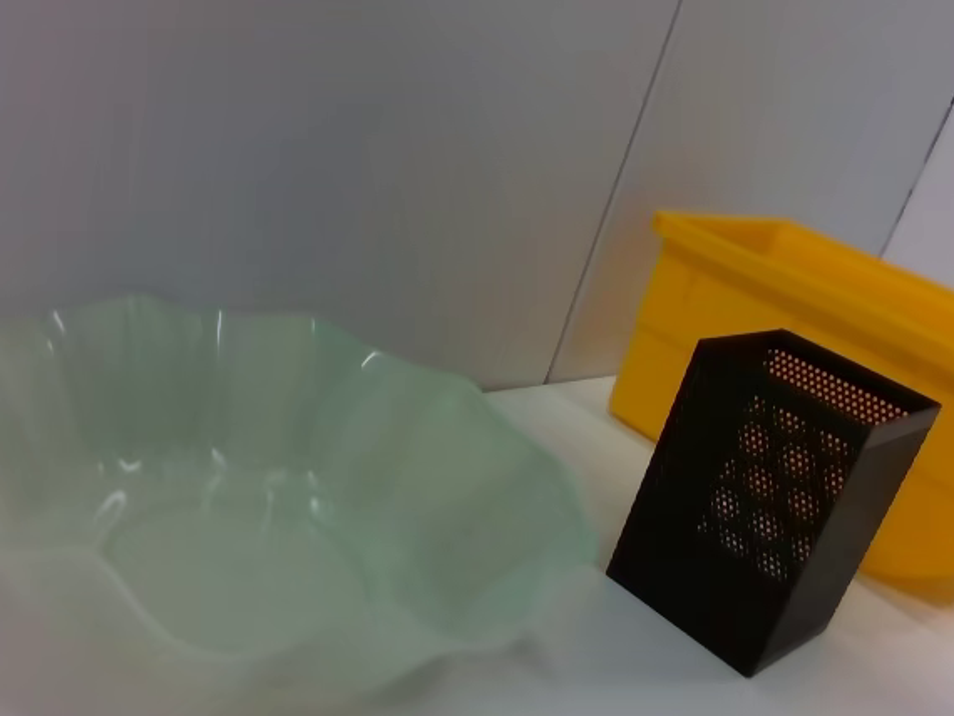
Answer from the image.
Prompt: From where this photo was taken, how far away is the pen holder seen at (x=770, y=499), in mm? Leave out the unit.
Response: 367

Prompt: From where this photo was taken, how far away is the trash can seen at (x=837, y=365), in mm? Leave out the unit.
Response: 415

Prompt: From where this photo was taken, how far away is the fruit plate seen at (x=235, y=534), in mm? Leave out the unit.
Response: 370

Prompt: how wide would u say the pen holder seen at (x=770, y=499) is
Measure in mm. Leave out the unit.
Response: 94

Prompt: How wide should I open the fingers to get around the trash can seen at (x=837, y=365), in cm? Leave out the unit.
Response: 9

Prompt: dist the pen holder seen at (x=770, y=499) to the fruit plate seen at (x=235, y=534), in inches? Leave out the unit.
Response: 8

